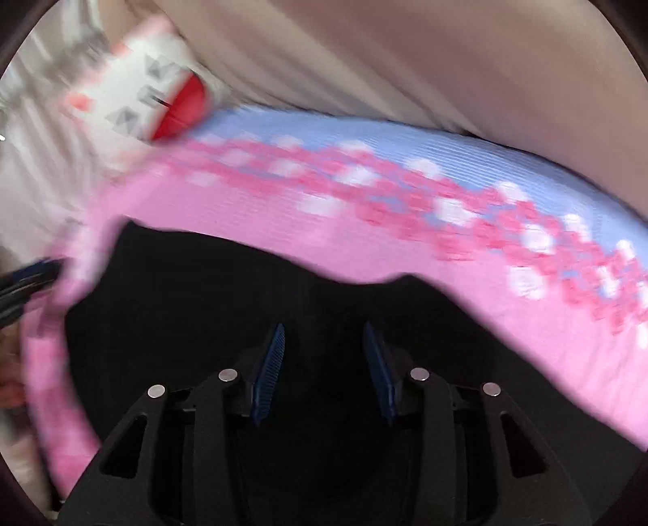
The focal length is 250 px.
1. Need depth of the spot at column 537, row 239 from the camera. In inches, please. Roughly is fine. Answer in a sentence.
From the lens, the spot at column 537, row 239 is about 7 inches away.
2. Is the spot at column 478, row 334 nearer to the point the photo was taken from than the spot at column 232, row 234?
Yes.
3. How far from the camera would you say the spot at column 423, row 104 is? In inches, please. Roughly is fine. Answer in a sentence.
The distance from the camera to the spot at column 423, row 104 is 9 inches.
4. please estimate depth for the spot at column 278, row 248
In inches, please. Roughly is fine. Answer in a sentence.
In this image, the depth of the spot at column 278, row 248 is roughly 9 inches.
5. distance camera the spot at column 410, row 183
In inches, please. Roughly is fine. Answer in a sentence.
The scene depth at the spot at column 410, row 183 is 10 inches.
